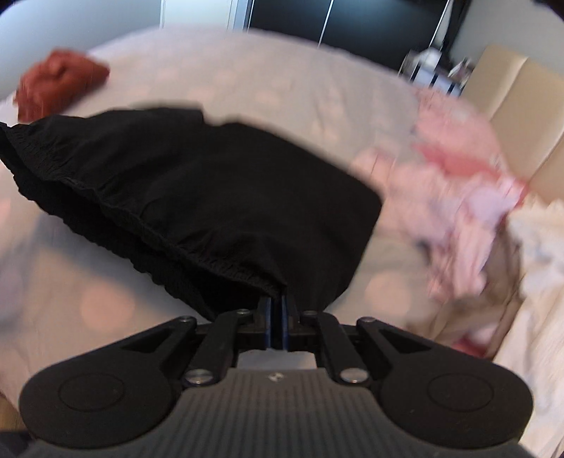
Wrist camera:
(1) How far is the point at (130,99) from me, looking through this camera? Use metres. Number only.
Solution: 0.532
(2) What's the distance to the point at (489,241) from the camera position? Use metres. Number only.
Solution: 0.339
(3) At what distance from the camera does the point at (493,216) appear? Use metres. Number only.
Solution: 0.359
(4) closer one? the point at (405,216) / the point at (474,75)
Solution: point at (405,216)
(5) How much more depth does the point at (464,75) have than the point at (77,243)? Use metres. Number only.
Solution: 0.832
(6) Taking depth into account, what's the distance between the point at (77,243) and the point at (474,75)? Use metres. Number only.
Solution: 1.860
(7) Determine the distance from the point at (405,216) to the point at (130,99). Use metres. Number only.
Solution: 0.683
